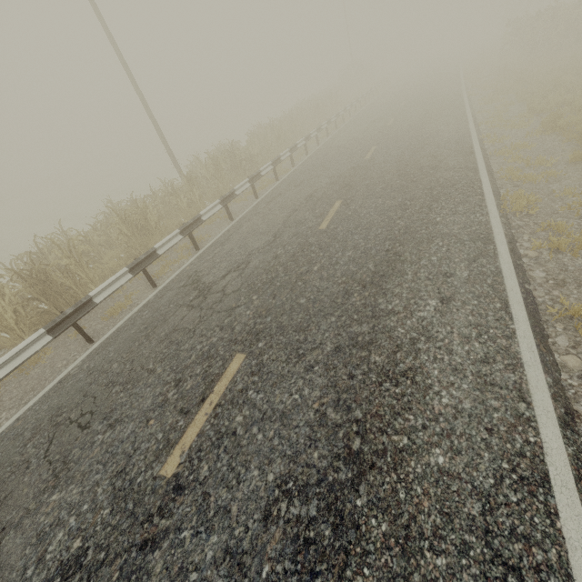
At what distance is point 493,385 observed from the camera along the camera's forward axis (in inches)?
125

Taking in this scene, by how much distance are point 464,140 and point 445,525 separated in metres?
11.8

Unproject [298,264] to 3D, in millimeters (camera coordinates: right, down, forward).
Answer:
(165, -571, 6195)

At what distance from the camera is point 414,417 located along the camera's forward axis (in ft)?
10.1

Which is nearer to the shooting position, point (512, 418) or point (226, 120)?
point (512, 418)

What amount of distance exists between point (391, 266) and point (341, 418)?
3.05 m

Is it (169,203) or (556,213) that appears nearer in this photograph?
(556,213)

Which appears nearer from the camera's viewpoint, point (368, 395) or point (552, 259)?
point (368, 395)

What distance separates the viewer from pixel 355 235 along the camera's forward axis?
6598 mm

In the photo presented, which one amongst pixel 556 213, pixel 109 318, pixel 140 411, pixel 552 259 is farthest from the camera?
pixel 109 318

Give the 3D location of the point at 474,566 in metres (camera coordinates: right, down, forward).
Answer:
(1.35, 2.03, 2.14)

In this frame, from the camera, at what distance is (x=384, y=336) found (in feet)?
13.3

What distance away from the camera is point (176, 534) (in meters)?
2.75

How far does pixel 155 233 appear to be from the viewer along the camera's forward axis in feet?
32.1

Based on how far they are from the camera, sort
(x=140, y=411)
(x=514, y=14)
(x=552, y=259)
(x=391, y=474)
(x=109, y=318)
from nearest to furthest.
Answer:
(x=391, y=474), (x=140, y=411), (x=552, y=259), (x=109, y=318), (x=514, y=14)

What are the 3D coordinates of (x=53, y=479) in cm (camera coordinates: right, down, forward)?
(-295, 234, 361)

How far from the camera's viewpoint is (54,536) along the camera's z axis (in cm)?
304

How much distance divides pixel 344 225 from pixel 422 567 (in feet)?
20.2

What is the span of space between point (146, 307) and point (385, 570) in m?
6.25

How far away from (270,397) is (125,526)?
1.89 meters

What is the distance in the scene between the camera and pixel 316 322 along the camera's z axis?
461 cm

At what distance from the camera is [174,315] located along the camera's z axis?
5.99 m

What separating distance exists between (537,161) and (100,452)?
11.1m
